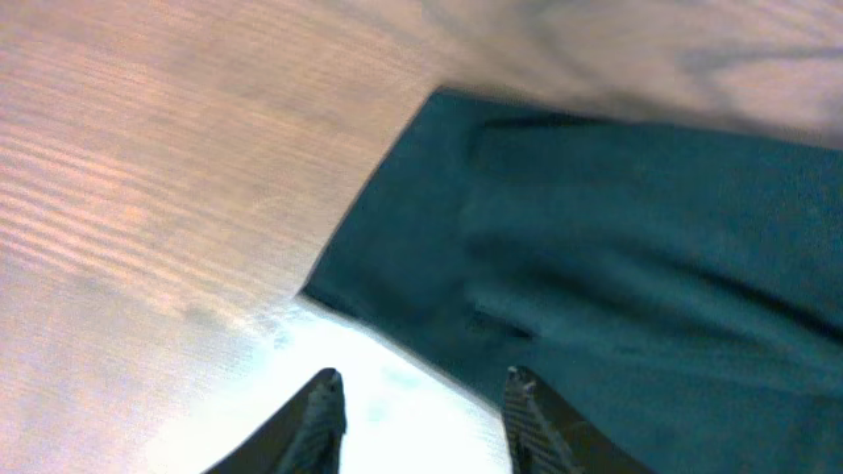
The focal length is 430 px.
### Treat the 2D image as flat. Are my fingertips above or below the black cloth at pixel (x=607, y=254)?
below

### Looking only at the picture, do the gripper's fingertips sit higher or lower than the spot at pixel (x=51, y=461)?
higher

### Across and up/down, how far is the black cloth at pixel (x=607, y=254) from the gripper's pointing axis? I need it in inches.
4.6in right / 2.2in down

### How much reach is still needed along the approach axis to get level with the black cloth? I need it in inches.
6.6in

